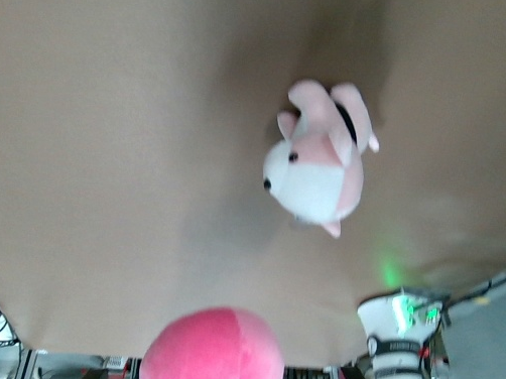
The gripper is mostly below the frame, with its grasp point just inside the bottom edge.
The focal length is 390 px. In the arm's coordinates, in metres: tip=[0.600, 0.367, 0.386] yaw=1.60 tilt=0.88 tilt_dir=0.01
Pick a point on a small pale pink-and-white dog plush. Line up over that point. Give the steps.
Small pale pink-and-white dog plush: at (313, 174)
Spot straight below the gripper: above the picture
Gap right in the picture ≈ 0.078 m
Gap up in the picture ≈ -0.145 m
Picture right, in the arm's axes = (cos(yaw), sin(yaw)) = (cos(1.60), sin(1.60)) = (-0.029, 1.000)
Picture up, in the arm's axes = (-sin(yaw), cos(yaw)) = (-1.000, -0.029)
Move = gap right · picture right + gap up · picture up = 0.078 · (-0.029, 1.000) + (-0.145) · (-1.000, -0.029) = (0.143, 0.082) m
Goal = tip + move = (0.600, 0.367) + (0.143, 0.082) = (0.743, 0.449) m
Length of the move = √(0.143² + 0.082²) = 0.165 m
Lined up to begin with (within 0.02 m)? 0.165 ≥ 0.02, so no
